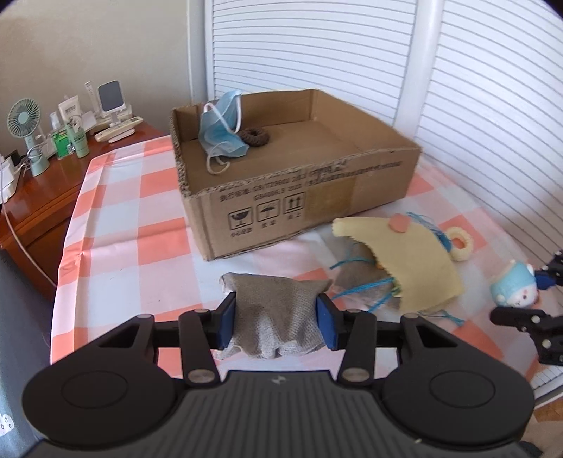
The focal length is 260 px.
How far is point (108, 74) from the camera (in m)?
0.597
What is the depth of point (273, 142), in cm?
36.6
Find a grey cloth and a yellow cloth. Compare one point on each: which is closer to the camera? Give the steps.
Grey cloth: pixel (274, 315), depth ≈ 12.7 cm
Yellow cloth: pixel (413, 256), depth ≈ 20.7 cm
Depths: 12.7 < 20.7
Closer to the camera: grey cloth
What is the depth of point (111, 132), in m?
0.521
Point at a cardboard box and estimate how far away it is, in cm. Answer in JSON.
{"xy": [331, 161], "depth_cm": 21.0}
